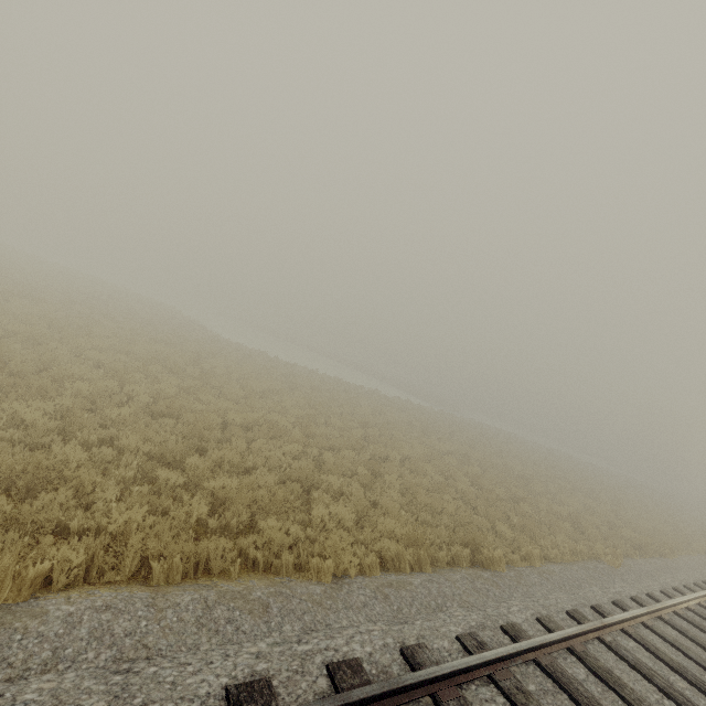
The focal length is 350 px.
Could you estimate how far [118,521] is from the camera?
197 inches

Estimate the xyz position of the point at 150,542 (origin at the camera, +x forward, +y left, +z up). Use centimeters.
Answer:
(484, 278, -259)

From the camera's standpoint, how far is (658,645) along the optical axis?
6.75 meters

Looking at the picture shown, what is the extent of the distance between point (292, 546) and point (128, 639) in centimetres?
348

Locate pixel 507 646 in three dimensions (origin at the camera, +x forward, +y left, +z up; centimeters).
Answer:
(477, -210, -398)

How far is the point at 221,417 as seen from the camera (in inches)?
457

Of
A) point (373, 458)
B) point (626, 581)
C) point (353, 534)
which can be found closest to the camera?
point (353, 534)

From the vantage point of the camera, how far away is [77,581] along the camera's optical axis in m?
4.25

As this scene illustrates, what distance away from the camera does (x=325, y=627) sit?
14.7 ft

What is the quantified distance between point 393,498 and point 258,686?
7.29m

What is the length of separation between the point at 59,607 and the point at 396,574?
497cm

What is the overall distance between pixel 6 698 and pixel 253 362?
21.2 metres

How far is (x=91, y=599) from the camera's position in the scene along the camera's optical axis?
149 inches

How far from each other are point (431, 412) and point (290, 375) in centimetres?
1830

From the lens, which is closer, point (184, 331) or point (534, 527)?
point (534, 527)

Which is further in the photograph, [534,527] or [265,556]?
[534,527]

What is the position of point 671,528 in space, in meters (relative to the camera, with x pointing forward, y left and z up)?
(21.50, -19.38, -10.72)

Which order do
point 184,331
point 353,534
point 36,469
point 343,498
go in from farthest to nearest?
point 184,331, point 343,498, point 353,534, point 36,469

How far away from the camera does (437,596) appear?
5.96 metres

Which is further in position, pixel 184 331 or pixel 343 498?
pixel 184 331
